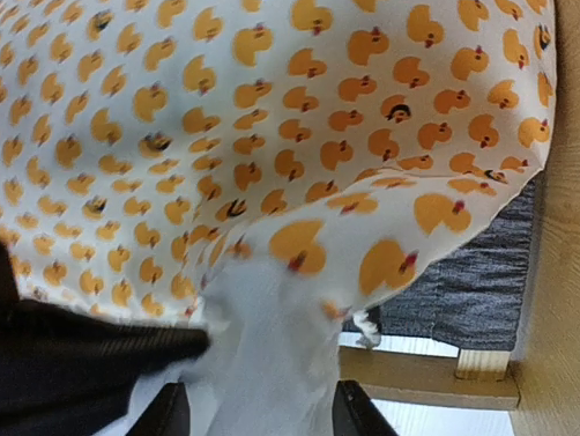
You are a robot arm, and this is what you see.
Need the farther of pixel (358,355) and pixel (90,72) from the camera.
Pixel (358,355)
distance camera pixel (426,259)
Around 9.9 centimeters
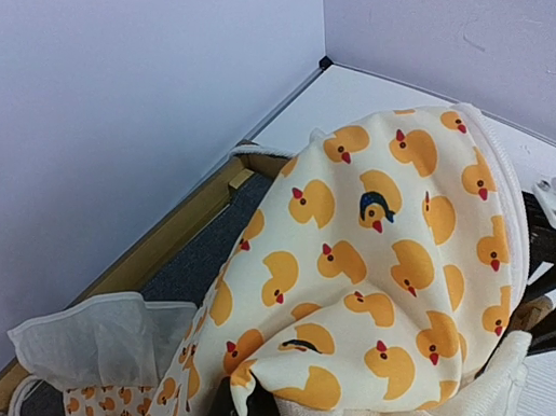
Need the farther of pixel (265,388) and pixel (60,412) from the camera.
Pixel (60,412)
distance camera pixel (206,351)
Around 9.3 centimeters
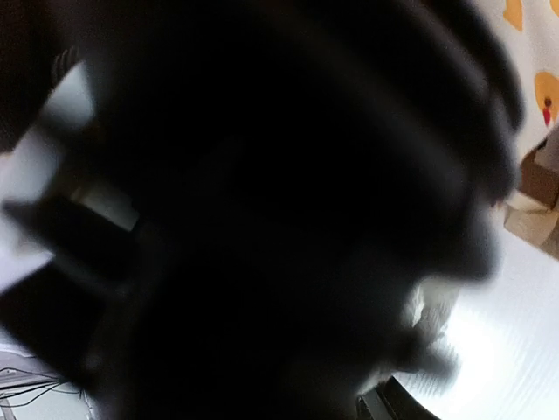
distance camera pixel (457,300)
Around 14.9 centimeters
